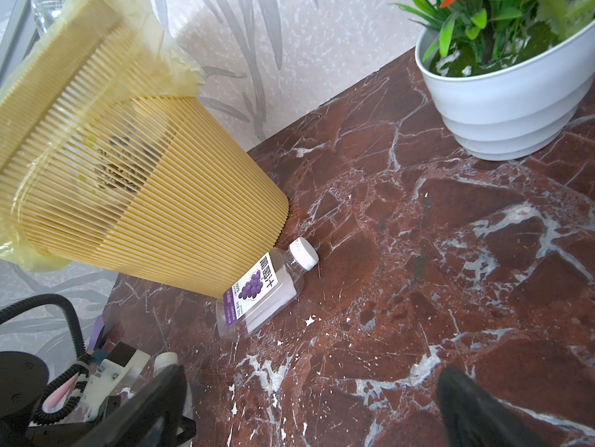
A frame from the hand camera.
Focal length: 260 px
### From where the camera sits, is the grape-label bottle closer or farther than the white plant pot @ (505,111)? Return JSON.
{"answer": "farther"}

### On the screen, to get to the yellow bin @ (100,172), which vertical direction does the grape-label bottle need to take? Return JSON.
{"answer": "up"}

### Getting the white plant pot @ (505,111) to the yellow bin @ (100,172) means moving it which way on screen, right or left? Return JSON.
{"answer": "left"}

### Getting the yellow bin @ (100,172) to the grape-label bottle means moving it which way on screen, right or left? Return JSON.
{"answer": "right"}

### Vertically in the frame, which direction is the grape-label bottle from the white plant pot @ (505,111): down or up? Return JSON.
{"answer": "down"}

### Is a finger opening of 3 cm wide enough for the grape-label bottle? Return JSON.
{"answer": false}

